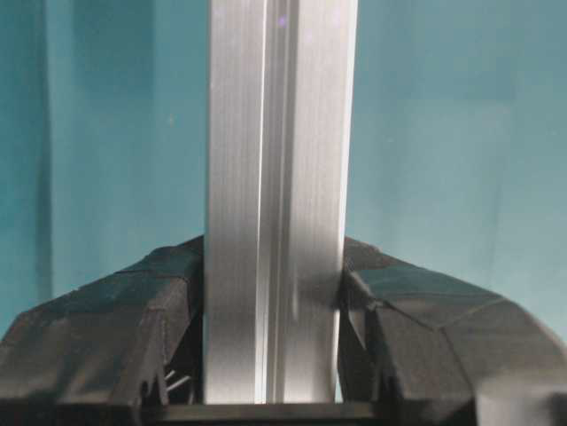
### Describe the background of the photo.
The background is a plain teal surface.

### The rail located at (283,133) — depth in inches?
4.5

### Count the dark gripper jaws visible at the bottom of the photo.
There are two dark gripper jaws.

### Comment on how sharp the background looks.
Soft and slightly blurry.

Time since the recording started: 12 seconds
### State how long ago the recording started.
The recording started 12 seconds ago.

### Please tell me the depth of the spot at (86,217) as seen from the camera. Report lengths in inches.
17.0

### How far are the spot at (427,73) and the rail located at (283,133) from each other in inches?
13.1

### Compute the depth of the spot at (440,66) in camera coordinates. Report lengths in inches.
16.4

